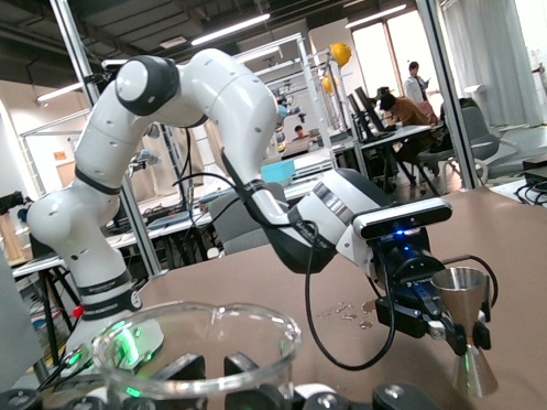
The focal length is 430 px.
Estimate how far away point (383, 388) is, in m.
0.11
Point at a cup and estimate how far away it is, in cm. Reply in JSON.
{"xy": [200, 390], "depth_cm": 10.4}
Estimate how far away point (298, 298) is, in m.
0.99
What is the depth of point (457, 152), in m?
1.40
